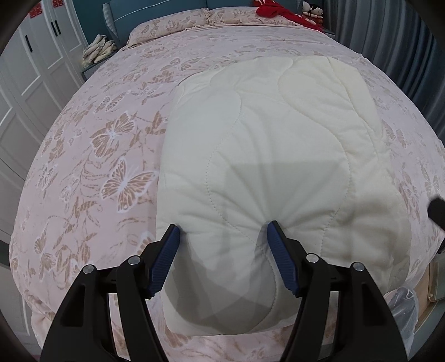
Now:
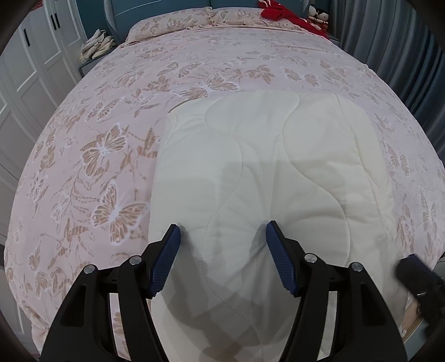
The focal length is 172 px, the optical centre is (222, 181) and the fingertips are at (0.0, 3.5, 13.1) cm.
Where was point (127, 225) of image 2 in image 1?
[135, 192]
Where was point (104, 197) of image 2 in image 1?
[114, 172]
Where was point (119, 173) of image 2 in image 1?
[128, 150]
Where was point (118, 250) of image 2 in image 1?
[125, 216]
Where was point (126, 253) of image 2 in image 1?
[132, 218]
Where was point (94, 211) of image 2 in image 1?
[103, 185]
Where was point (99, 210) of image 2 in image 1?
[109, 184]
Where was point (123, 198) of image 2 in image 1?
[131, 170]
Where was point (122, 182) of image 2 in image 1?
[131, 157]
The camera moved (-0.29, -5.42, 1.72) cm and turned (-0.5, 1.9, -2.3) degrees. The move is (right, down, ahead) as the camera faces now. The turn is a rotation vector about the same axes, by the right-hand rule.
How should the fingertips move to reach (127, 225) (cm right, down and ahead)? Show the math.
Same point in image 1: (135, 192)
Lens distortion: too large to triangulate
Depth by eye ~ 21.6 cm
Right of the camera ~ -13.8 cm
Down from the camera ~ 6.5 cm
Offset = (right, down, depth) - fingertips = (-13.8, 6.5, 21.6) - (0.0, 3.5, 13.1) = (-13.8, 3.0, 8.5) cm
Would closing now pinch that exact spot? no
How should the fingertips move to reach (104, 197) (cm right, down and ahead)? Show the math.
Same point in image 1: (114, 172)
Lens distortion: too large to triangulate
Depth by eye ~ 24.0 cm
Right of the camera ~ -19.9 cm
Down from the camera ~ 2.8 cm
Offset = (right, down, depth) - fingertips = (-19.9, 2.8, 24.0) - (0.0, 3.5, 13.1) = (-19.9, -0.7, 10.9) cm
Would closing now pinch that exact spot? no
